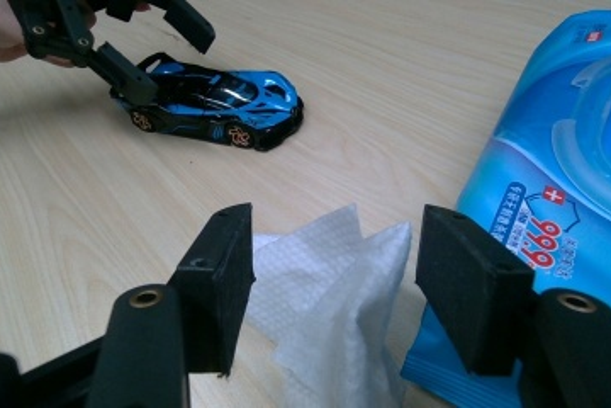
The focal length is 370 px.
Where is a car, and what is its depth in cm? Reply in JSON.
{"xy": [236, 107], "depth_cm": 26.6}
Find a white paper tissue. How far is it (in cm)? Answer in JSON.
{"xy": [328, 271], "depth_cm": 17.6}
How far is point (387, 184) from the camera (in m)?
0.230
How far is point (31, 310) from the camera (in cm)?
20.1
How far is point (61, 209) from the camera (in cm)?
25.2
